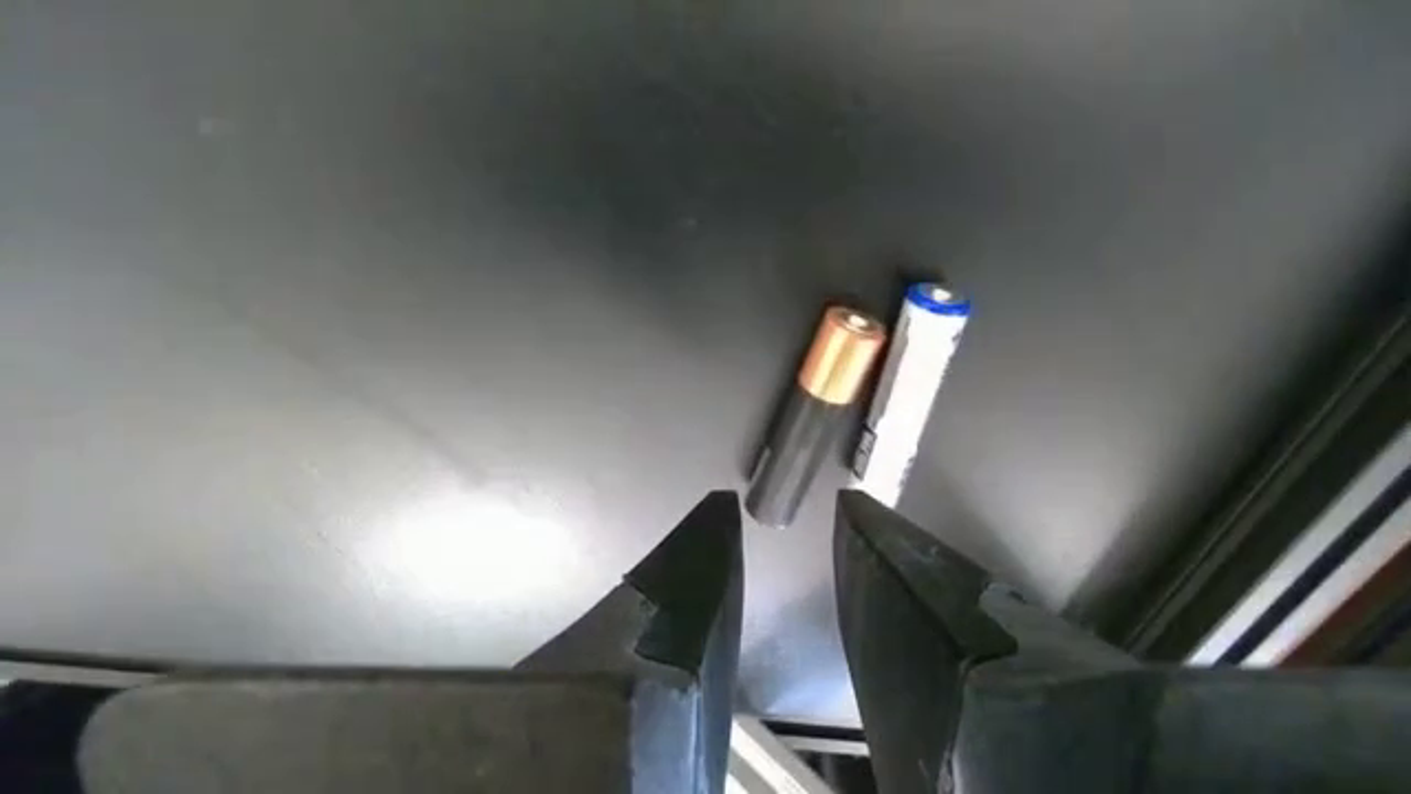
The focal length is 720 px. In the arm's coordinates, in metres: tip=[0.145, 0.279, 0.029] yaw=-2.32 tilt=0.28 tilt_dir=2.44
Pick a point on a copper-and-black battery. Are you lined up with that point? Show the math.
Copper-and-black battery: at (849, 338)
Where the gripper would land: (769, 440)
Error right in the picture ≈ 0.011 m
Error up in the picture ≈ 0.022 m
Picture right, in the arm's axes = (cos(yaw), sin(yaw)) = (cos(-2.32), sin(-2.32)) = (-0.681, -0.732)
Picture up, in the arm's axes = (-sin(yaw), cos(yaw)) = (0.732, -0.681)
Move = error right × picture right + error up × picture up = 0.011 × (-0.681, -0.732) + 0.022 × (0.732, -0.681) = (0.009, -0.023) m
Goal = tip + move = (0.145, 0.279) + (0.009, -0.023) = (0.154, 0.256) m
Length of the move = √(0.009² + (-0.023)²) = 0.025 m
Lined up (within 0.02 m)? 0.025 ≥ 0.02, so no
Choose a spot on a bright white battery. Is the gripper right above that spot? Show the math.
Bright white battery: at (933, 318)
Where the gripper would land: (769, 440)
Error right in the picture ≈ 0.023 m
Error up in the picture ≈ 0.025 m
Picture right, in the arm's axes = (cos(yaw), sin(yaw)) = (cos(-2.32), sin(-2.32)) = (-0.681, -0.732)
Picture up, in the arm's axes = (-sin(yaw), cos(yaw)) = (0.732, -0.681)
Move = error right × picture right + error up × picture up = 0.023 × (-0.681, -0.732) + 0.025 × (0.732, -0.681) = (0.003, -0.034) m
Goal = tip + move = (0.145, 0.279) + (0.003, -0.034) = (0.148, 0.245) m
Length of the move = √(0.003² + (-0.034)²) = 0.034 m
Lined up (within 0.02 m)? 0.034 ≥ 0.02, so no
